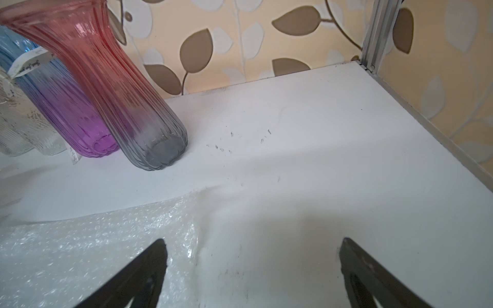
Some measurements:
wrist camera: gripper needs up or down to point at the vase near 67,26?
Answer: up
wrist camera: gripper needs up or down to point at the bubble wrap near 60,258?
Answer: down
Would the gripper still be short of the vase near 67,26 after advancing 3.4 inches in the direction it points?
Answer: yep
gripper pushed 2 inches where it points... still short of the bubble wrap near 60,258?
Answer: yep
